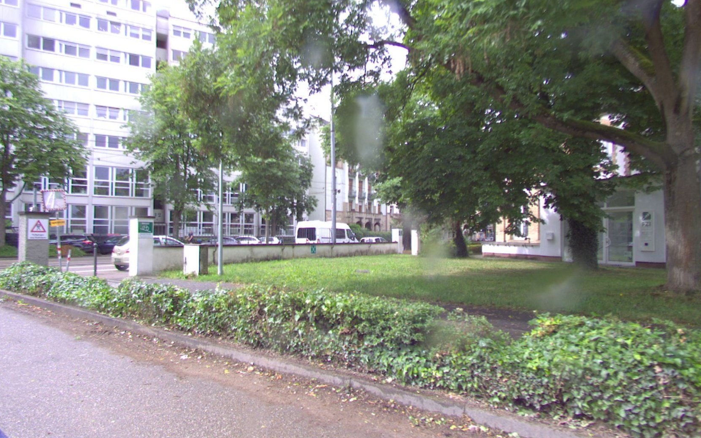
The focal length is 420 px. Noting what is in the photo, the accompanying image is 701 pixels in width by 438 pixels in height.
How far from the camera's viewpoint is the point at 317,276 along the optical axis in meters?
11.5

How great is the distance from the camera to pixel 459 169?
38.4 feet

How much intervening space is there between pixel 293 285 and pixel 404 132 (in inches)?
228

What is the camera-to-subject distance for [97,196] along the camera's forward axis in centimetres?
3951

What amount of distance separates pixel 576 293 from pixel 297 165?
19677 mm

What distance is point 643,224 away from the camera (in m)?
18.1

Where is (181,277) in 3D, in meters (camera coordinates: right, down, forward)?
(-5.06, 1.70, 12.36)

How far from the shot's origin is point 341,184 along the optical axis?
69855 mm

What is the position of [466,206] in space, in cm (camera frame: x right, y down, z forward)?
(316, -32, 1181)

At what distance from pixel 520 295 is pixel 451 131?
19.2 feet

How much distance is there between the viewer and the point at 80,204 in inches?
1525

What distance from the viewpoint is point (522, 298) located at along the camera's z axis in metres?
7.58

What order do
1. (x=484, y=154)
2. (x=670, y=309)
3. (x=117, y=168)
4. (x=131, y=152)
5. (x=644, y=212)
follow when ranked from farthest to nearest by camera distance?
(x=117, y=168) → (x=131, y=152) → (x=644, y=212) → (x=484, y=154) → (x=670, y=309)

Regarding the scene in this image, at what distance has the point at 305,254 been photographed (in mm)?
20094

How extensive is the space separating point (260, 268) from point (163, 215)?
3728 cm

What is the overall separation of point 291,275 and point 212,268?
3044 millimetres

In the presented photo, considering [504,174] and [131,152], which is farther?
[131,152]

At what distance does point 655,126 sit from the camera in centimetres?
1424

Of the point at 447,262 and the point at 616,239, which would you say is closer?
the point at 447,262

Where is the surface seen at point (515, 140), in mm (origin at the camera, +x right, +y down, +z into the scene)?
(4502, -2103, 11908)

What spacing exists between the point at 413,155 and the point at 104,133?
37.6 meters

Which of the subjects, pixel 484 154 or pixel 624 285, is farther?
pixel 484 154

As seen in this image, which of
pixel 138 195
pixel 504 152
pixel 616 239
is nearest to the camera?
pixel 504 152
